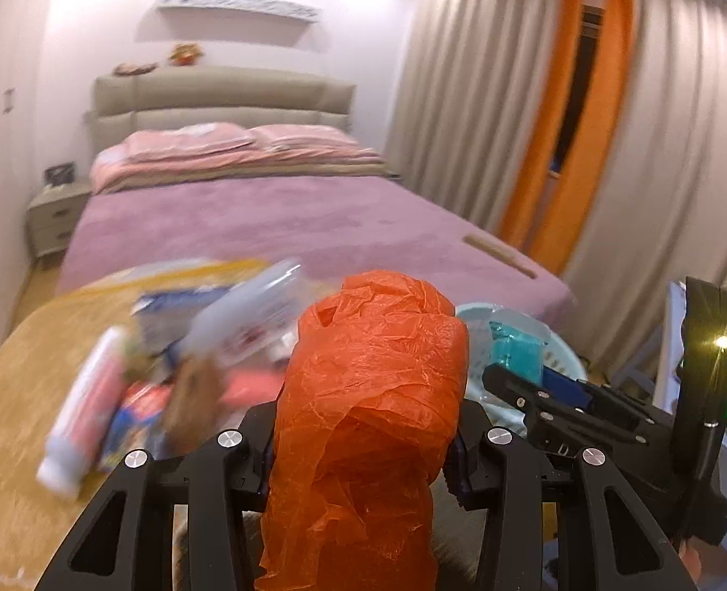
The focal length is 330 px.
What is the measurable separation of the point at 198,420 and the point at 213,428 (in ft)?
0.053

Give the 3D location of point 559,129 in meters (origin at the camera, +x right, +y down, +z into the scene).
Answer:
(1.145, -0.976, 1.485)

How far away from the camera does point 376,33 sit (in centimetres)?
207.4

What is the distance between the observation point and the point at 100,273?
65.6 cm

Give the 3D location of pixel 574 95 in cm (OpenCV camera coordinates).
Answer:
(124.5, -118.7, 136.2)

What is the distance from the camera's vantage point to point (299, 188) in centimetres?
147.2

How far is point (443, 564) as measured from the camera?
0.182m

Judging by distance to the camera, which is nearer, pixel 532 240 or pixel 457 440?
pixel 457 440

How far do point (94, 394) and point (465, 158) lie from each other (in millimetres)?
2337

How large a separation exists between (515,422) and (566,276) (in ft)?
5.533

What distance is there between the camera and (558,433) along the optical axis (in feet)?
0.356

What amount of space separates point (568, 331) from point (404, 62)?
2494 mm

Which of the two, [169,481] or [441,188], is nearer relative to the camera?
[169,481]

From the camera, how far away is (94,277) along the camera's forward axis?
638mm

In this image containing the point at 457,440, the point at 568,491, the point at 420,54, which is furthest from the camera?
the point at 420,54

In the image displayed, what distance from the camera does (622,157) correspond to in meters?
1.218

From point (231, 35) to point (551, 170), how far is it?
2.259 meters

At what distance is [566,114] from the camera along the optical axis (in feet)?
4.760

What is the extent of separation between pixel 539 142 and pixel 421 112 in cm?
103.1

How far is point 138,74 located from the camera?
4.107ft

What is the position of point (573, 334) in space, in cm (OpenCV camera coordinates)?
(127.4, 23.6, 168.3)

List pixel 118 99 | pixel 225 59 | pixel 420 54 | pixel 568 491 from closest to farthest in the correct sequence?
1. pixel 568 491
2. pixel 118 99
3. pixel 225 59
4. pixel 420 54

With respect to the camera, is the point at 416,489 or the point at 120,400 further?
the point at 120,400
